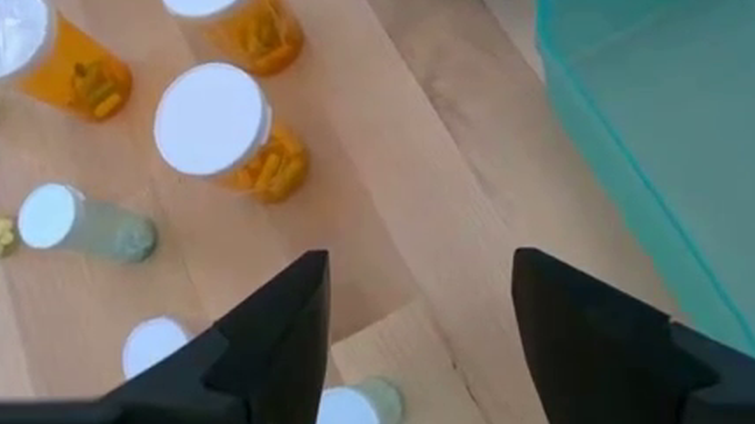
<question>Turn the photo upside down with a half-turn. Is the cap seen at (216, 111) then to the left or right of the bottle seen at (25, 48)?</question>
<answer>left</answer>
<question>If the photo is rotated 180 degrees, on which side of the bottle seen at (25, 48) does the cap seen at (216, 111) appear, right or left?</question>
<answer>left</answer>
